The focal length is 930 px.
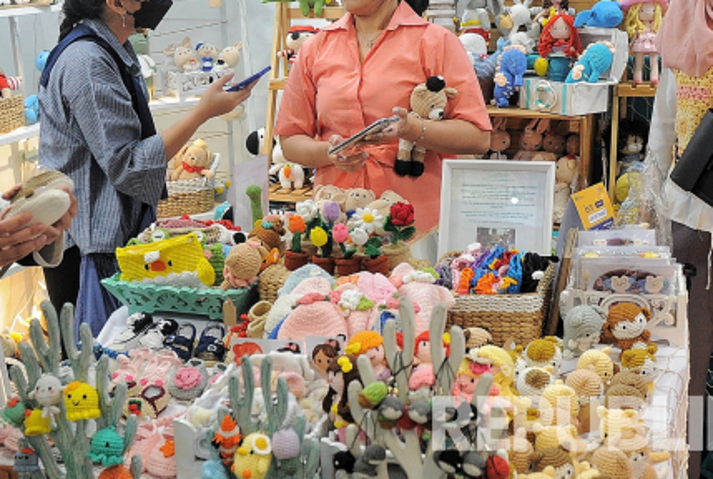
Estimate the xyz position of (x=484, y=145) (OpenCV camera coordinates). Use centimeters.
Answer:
(34, -25, 246)

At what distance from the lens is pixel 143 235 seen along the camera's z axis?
7.19 ft

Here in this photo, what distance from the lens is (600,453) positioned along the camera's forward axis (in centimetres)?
140

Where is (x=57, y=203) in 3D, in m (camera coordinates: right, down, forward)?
(-0.49, -0.06, 1.52)

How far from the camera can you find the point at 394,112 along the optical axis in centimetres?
241

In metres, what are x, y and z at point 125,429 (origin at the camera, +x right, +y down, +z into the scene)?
(-0.38, 0.31, 1.53)

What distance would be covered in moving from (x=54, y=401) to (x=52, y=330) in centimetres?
15

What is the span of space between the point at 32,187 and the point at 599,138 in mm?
3123

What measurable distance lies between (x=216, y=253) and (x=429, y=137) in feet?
2.17

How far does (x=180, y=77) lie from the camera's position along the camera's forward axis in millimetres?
4329

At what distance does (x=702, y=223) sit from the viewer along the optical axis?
2.35 m

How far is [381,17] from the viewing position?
253 cm

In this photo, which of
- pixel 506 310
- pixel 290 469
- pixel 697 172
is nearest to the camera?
pixel 290 469

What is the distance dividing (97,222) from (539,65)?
2187mm

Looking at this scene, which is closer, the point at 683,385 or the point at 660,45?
the point at 683,385

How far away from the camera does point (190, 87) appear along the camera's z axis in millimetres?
4348

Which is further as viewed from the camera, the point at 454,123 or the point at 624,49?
the point at 624,49

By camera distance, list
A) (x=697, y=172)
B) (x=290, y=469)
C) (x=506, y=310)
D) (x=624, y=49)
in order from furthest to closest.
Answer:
(x=624, y=49)
(x=697, y=172)
(x=506, y=310)
(x=290, y=469)

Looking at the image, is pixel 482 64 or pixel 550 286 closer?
pixel 550 286

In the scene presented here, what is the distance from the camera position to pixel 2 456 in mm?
1632

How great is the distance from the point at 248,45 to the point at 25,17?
120 centimetres

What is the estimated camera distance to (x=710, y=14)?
7.56 feet

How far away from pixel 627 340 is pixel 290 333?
26.1 inches
